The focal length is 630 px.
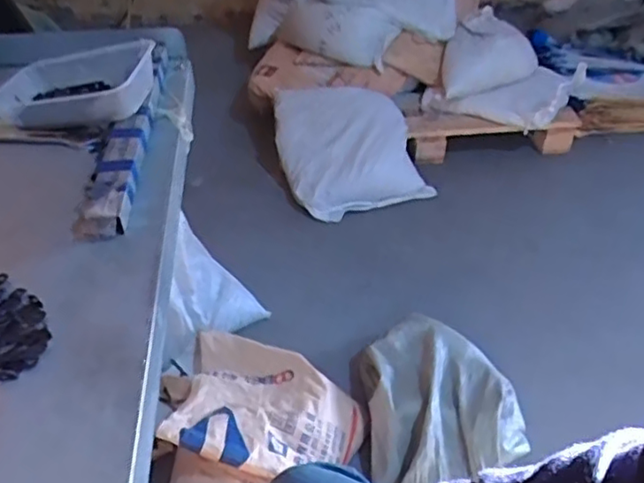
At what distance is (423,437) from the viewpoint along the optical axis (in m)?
1.260

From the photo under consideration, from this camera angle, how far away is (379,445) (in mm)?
1244

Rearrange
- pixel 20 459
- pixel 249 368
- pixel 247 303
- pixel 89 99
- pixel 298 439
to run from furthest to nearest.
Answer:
pixel 247 303
pixel 249 368
pixel 298 439
pixel 89 99
pixel 20 459

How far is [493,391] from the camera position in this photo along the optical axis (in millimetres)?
1340

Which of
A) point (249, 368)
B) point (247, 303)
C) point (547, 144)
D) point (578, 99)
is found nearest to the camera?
point (249, 368)

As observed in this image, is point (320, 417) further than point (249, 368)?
No

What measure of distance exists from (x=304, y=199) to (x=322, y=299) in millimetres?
349

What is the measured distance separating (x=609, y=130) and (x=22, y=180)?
2.289 metres

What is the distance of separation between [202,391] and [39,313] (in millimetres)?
826

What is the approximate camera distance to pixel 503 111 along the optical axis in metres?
2.071

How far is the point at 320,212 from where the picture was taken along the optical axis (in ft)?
6.067

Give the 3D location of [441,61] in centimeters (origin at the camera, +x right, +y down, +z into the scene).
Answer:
(39.6, -59.4, 205.9)

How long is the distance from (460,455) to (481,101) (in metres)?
1.269

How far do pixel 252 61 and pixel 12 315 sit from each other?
2.469 m

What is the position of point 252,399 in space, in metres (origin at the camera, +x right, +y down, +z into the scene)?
(-0.137, 0.312, 1.241)

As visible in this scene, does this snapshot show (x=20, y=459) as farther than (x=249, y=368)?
No

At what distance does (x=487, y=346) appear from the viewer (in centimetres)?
158.8

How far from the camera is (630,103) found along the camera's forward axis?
2524 mm

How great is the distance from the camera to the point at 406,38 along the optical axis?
199.5cm

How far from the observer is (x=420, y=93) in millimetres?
2075

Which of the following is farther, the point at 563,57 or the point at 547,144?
the point at 563,57

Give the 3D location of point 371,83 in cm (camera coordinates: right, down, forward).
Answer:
(16.7, -52.8, 209.0)

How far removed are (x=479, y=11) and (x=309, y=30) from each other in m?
0.627
